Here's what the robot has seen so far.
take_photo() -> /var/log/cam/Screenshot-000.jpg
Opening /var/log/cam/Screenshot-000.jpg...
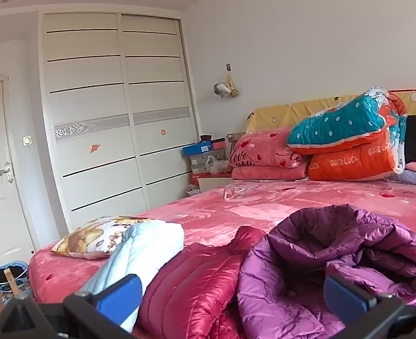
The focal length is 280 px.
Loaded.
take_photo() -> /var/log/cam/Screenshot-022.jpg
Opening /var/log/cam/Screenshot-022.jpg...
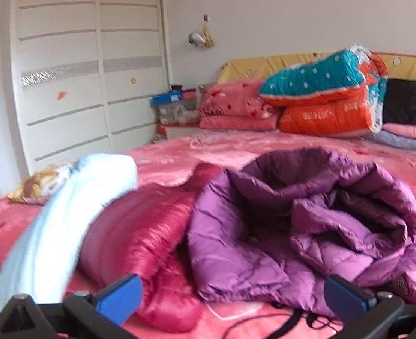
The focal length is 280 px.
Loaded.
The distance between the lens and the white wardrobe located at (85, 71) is 7 ft.
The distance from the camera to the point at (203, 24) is 8 ft.
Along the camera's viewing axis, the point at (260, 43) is 7 ft out.
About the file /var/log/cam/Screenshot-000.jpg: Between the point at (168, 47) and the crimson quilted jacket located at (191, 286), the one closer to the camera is the crimson quilted jacket located at (191, 286).
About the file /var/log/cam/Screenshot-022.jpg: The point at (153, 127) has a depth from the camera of 9 ft.
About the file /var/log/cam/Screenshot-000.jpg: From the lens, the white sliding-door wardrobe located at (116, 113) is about 8 ft away.
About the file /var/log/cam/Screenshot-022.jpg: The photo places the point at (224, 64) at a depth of 8 ft.
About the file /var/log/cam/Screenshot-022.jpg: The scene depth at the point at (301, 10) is 6 ft.
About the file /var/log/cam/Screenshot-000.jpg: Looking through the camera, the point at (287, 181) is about 6 ft away.
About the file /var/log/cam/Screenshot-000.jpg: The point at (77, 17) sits 7 ft from the camera.
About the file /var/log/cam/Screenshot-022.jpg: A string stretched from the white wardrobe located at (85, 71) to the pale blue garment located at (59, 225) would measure 7 ft.
